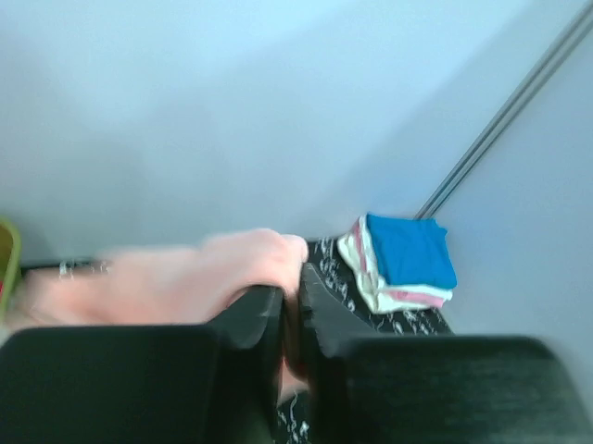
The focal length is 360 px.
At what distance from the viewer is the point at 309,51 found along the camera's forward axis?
52.5cm

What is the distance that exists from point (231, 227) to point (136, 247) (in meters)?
0.199

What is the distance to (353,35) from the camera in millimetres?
529

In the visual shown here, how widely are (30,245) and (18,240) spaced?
14.4cm

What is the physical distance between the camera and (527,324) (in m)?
0.778

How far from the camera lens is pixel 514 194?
795 millimetres

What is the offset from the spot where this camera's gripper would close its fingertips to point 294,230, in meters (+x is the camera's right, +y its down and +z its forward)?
(-0.007, -0.006, 0.747)

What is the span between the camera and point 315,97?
596 mm

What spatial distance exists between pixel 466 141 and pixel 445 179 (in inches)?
4.81

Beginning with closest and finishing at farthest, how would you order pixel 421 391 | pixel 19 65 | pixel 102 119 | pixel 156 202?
1. pixel 421 391
2. pixel 19 65
3. pixel 102 119
4. pixel 156 202

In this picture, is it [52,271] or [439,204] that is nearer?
[52,271]

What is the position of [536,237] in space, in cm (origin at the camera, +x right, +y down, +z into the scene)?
(50.6, 2.5, 75.7)

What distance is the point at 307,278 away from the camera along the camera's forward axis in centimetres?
12.0

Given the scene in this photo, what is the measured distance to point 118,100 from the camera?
1.603 ft

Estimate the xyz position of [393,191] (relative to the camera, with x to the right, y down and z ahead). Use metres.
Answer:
(0.238, -0.084, 0.903)

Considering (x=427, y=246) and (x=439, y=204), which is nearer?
(x=427, y=246)

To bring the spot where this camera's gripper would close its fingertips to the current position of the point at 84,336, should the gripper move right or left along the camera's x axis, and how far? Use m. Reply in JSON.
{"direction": "left", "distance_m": 0.018}

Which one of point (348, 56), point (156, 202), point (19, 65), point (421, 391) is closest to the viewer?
point (421, 391)

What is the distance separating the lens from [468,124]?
2.599ft

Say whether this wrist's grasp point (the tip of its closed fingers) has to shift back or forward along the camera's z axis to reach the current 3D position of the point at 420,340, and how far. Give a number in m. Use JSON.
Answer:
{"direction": "back", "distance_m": 0.116}

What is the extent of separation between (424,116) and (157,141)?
509mm

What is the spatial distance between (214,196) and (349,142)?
0.936 ft

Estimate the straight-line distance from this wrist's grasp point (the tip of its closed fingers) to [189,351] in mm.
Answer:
112

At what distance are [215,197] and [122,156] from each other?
0.192 metres

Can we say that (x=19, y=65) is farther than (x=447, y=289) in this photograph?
No

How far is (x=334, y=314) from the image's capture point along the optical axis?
90 mm

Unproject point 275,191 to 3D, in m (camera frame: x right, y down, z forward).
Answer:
(-0.046, -0.072, 0.752)
